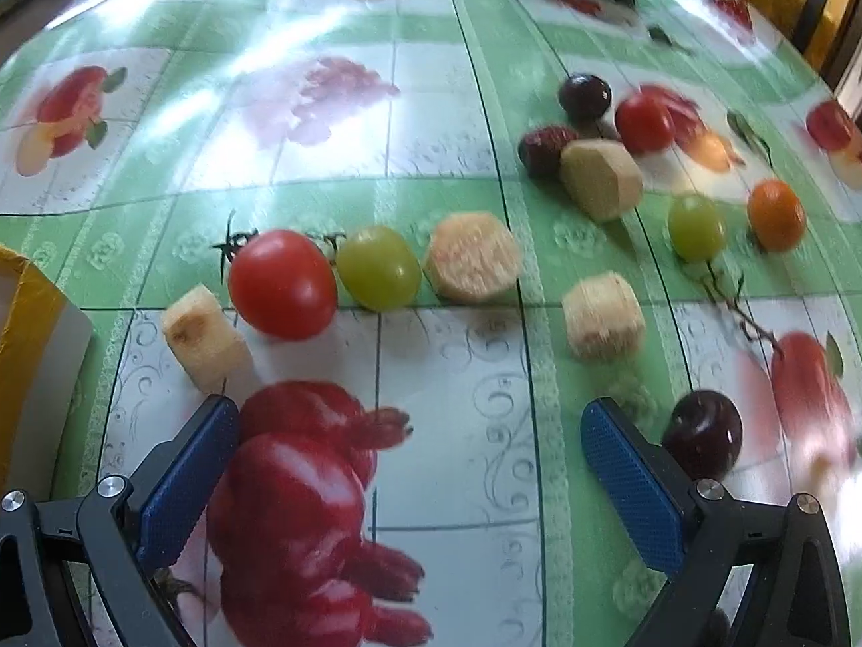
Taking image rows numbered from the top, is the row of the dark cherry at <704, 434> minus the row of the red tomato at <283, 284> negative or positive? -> positive
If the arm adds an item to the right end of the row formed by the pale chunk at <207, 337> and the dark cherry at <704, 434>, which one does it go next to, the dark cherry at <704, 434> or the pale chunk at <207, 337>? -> the dark cherry
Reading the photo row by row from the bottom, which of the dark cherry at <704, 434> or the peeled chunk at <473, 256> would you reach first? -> the dark cherry
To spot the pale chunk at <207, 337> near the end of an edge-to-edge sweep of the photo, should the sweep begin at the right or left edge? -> right
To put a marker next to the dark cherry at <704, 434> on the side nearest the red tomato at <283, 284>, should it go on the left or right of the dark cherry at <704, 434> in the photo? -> left
